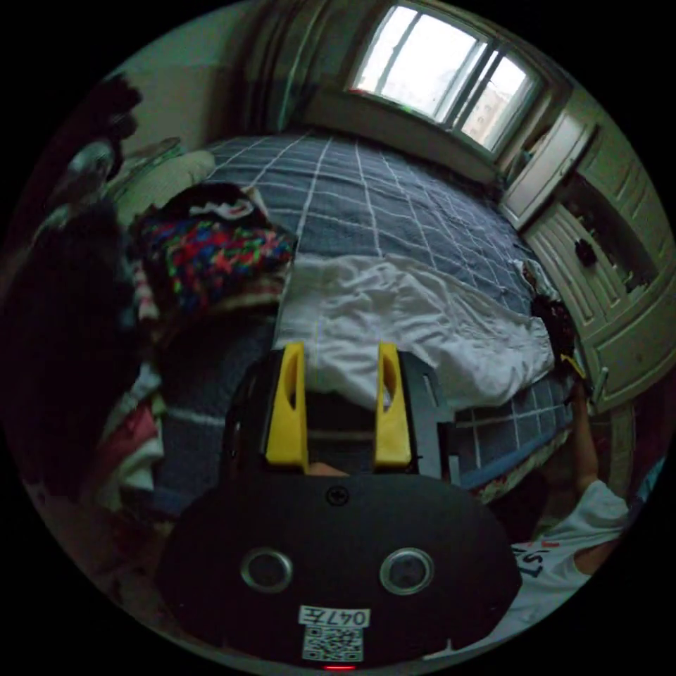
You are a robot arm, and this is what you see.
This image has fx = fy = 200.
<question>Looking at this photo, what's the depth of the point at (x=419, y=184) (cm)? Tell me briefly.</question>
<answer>The point at (x=419, y=184) is at a depth of 101.4 cm.</answer>
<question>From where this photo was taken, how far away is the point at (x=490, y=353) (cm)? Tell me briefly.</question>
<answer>The point at (x=490, y=353) has a depth from the camera of 44.2 cm.</answer>
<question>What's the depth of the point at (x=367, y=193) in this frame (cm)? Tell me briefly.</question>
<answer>The point at (x=367, y=193) is at a depth of 69.3 cm.</answer>
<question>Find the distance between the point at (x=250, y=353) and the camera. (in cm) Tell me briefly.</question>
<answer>The camera sees the point at (x=250, y=353) at a depth of 31.3 cm.</answer>
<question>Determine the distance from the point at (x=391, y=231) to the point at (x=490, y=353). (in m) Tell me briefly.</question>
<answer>The distance from the point at (x=391, y=231) to the point at (x=490, y=353) is 0.491 m.</answer>
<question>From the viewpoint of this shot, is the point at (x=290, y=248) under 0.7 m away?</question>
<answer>Yes.</answer>
